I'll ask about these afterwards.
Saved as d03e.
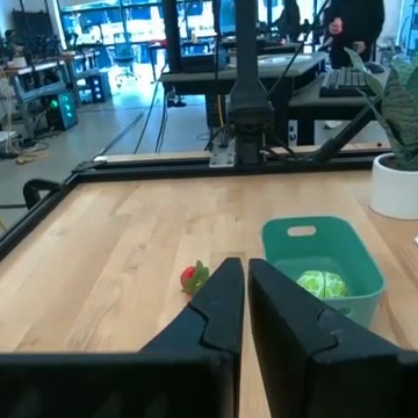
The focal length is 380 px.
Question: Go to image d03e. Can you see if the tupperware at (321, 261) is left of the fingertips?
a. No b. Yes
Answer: a

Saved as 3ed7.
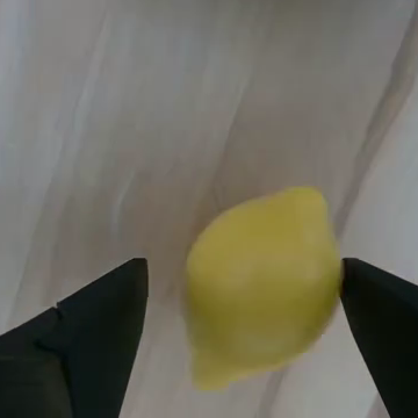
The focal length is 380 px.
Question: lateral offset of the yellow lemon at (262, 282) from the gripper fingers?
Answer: Right by 3mm

